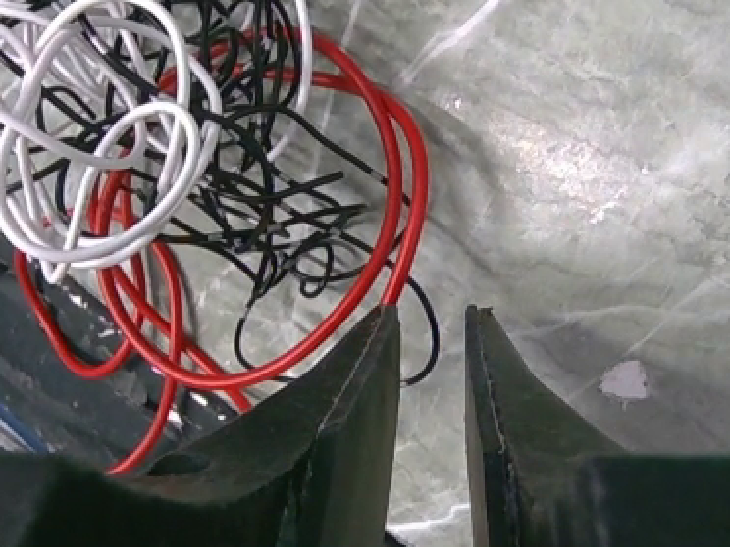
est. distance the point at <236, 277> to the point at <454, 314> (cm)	7
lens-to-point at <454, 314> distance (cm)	18
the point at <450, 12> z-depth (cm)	16
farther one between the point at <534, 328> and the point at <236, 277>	point at <236, 277>
